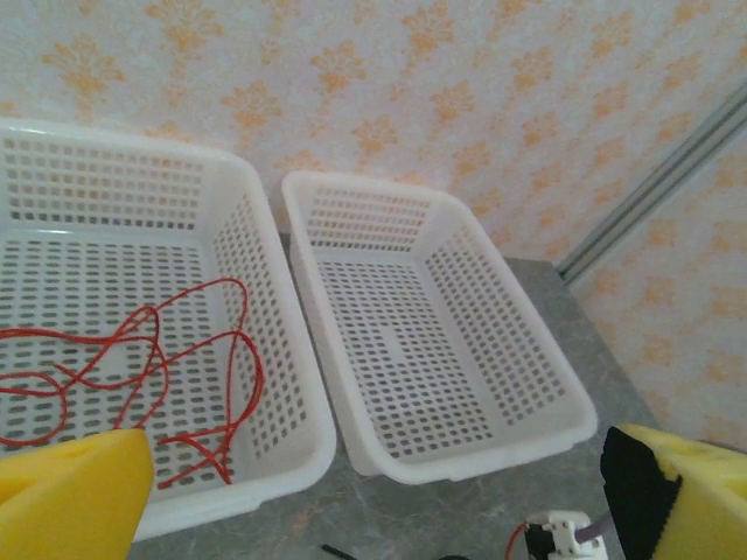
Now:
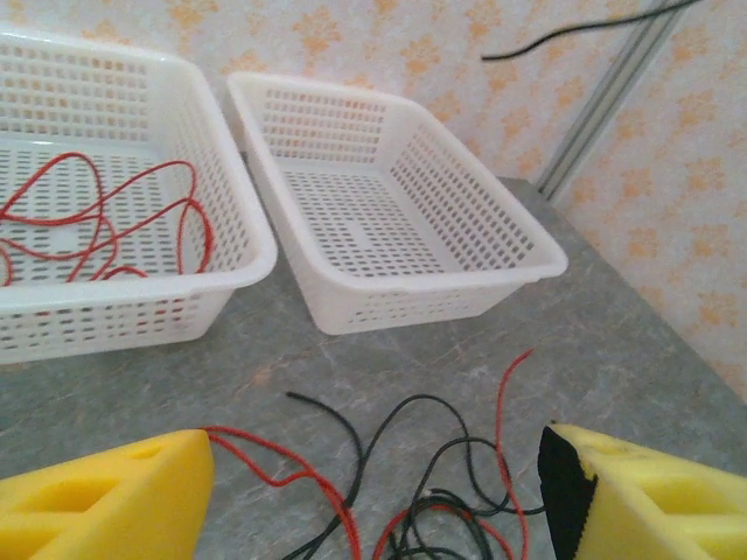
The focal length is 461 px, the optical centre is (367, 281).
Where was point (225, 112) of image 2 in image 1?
[272, 200]
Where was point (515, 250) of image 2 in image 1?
[545, 390]
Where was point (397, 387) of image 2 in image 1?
[422, 534]
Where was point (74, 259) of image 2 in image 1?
[124, 388]
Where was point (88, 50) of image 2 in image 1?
[148, 150]
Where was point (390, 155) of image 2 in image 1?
[427, 247]
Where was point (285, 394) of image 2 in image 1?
[320, 547]
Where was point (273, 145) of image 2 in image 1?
[316, 236]
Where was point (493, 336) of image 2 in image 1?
[512, 466]
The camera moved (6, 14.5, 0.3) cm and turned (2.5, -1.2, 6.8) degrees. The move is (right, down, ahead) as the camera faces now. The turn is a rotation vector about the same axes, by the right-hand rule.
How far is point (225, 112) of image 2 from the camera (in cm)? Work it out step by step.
Match in image 1: (272, 200)
Lens distortion: small
With the camera's turn undone = (272, 200) rotated by (-2.5, 1.2, -6.8) degrees = (275, 232)
Shift in y = 232 − 112 = 120 px
Pixels from centre = 232 − 281 = -49 px
Depth = (focal length × move down − pixels from centre × move ahead) ÷ shift = (461 × 14.5 − (-49) × 0.3) ÷ 120 = (6684.5 − (-14.7)) ÷ 120 = 6699.2 ÷ 120 = 55.8 cm
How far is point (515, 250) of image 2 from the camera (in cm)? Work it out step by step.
Match in image 1: (545, 390)
Lens distortion: small
With the camera's turn undone = (545, 390) rotated by (-2.5, 1.2, -6.8) degrees = (571, 390)
Shift in y = 390 − 250 = 140 px
Pixels from centre = 390 − 281 = 109 px
Depth = (focal length × move down − pixels from centre × move ahead) ÷ shift = (461 × 14.5 − 109 × 0.3) ÷ 140 = (6684.5 − 32.7) ÷ 140 = 6651.8 ÷ 140 = 47.5 cm
